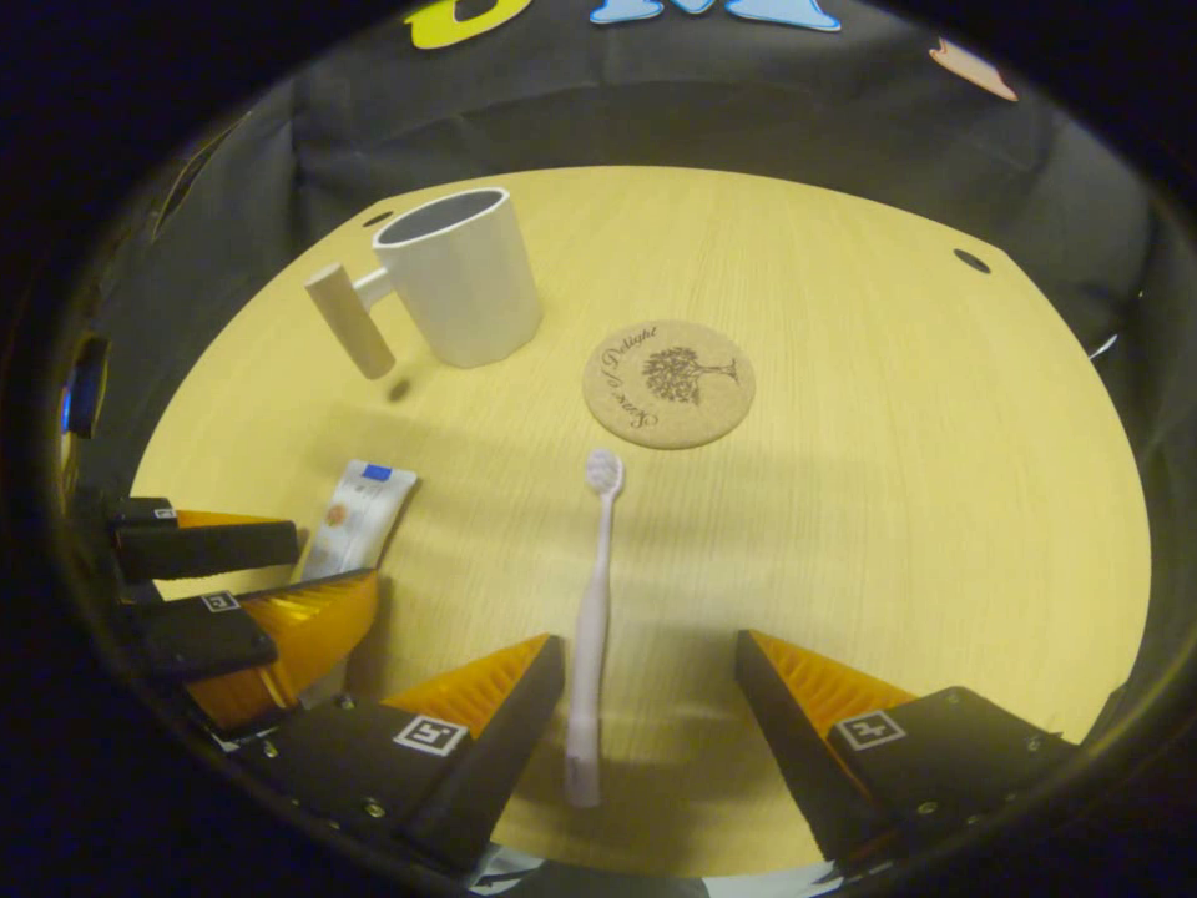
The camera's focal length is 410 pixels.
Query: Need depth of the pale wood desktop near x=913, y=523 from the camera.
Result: 17 cm
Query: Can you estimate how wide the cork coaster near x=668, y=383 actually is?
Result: 9 cm
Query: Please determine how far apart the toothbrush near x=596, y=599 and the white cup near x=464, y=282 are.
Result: 18 cm
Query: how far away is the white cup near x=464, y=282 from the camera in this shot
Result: 17 cm
